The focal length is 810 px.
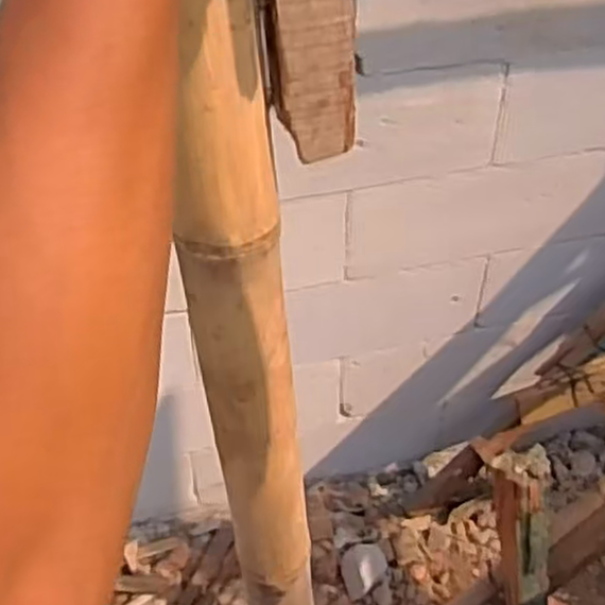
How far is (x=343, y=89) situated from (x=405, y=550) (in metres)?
1.629

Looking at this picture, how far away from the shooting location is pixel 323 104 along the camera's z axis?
392 mm

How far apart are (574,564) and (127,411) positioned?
3.799 feet

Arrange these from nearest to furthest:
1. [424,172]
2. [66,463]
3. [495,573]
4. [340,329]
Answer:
[66,463]
[495,573]
[424,172]
[340,329]

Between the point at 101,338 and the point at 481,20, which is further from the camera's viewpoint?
the point at 481,20

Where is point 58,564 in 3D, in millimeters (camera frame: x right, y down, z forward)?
(-71, 76, 229)

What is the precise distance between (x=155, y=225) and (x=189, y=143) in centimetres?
14.6

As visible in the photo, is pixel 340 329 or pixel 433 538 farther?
pixel 433 538

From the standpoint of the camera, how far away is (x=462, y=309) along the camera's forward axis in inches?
67.60

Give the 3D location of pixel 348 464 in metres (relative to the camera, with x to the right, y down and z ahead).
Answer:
(0.115, 0.405, 1.980)

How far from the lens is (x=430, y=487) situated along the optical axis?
1.965 meters

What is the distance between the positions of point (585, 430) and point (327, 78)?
1.909 metres

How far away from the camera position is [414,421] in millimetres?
1959

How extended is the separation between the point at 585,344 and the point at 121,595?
1.142 metres

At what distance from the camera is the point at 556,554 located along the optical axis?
123.8cm

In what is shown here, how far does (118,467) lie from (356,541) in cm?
170.6

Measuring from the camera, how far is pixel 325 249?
152.4 cm

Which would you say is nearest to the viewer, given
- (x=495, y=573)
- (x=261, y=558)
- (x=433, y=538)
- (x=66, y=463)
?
(x=66, y=463)

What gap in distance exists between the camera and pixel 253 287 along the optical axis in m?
0.443

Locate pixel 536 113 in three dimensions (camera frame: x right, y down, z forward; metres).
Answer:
(0.405, -0.323, 1.436)

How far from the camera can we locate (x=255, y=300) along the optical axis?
17.68 inches

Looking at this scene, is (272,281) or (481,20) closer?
(272,281)

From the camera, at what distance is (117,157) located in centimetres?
23.3
